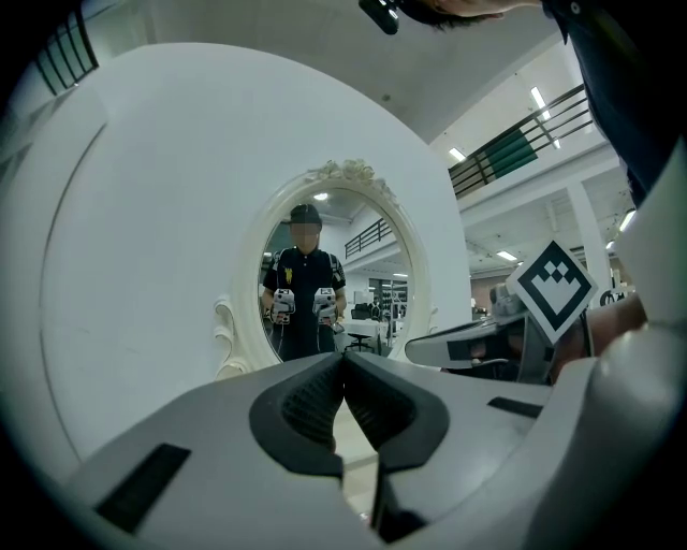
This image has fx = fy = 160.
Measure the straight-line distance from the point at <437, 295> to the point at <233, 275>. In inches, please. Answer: ~25.8 in.
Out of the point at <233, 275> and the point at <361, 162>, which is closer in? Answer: The point at <233, 275>.
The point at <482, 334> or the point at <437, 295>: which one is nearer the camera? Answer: The point at <482, 334>.
